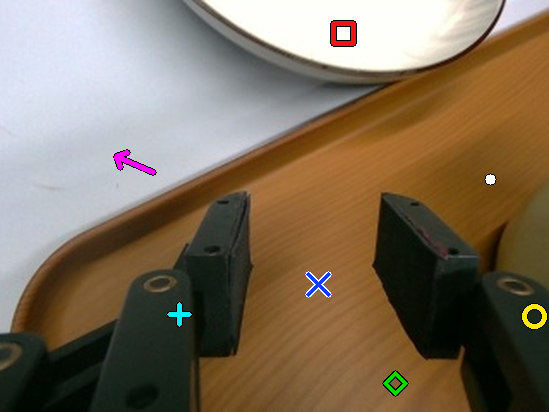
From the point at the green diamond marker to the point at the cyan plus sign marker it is 11 centimeters.
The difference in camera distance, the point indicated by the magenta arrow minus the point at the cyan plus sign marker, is 8 centimeters.
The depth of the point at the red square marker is 17 centimeters.
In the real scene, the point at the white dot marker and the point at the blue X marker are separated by 10 centimeters, point to point.
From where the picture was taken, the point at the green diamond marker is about 14 centimeters away.
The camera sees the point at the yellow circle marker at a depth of 6 centimeters.
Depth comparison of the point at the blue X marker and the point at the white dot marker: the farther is the point at the white dot marker.
